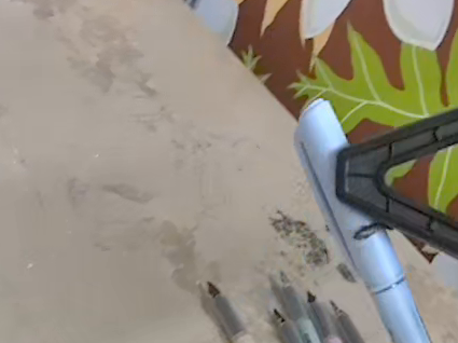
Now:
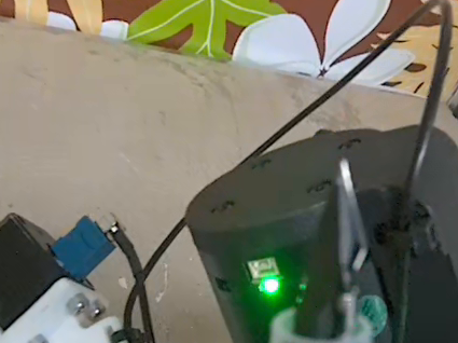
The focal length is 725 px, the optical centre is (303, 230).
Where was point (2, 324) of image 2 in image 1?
moved
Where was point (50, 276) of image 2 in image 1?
moved
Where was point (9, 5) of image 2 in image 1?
out of view
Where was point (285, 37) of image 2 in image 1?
out of view
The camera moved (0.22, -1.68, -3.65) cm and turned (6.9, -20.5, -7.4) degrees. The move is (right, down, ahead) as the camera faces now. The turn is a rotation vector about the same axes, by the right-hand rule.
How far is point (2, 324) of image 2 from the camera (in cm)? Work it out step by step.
In image 1: it moved, so can't triangulate
Depth by eye: about 22.0 cm
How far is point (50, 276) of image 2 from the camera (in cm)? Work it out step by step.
In image 1: it moved, so can't triangulate
Depth by eye: about 22.3 cm
